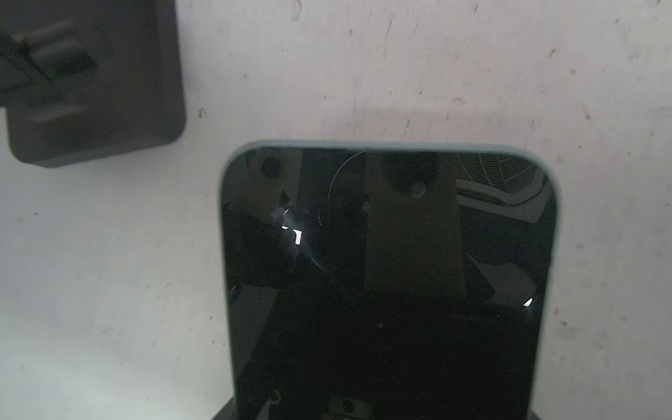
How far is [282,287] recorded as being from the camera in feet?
0.235

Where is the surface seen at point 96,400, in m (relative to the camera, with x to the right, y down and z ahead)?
(-0.093, 0.071, 0.128)

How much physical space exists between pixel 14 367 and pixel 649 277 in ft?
0.772

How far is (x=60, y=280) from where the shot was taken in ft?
0.447

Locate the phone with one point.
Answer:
[388, 301]

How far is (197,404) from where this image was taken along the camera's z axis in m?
0.117

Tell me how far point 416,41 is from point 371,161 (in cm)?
6.1

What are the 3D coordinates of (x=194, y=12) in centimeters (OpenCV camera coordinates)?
(-5.2, -6.9, 12.8)

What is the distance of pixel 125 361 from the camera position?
4.95 inches

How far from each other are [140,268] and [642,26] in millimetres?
184

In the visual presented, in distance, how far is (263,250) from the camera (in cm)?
7.2

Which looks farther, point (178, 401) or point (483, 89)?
point (178, 401)

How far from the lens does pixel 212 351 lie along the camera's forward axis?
11.6 cm

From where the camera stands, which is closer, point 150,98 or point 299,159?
point 299,159

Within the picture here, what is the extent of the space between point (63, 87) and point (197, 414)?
0.110 m

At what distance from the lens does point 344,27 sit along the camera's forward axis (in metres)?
0.111

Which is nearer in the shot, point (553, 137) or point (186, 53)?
point (553, 137)

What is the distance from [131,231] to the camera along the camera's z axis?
0.423 ft
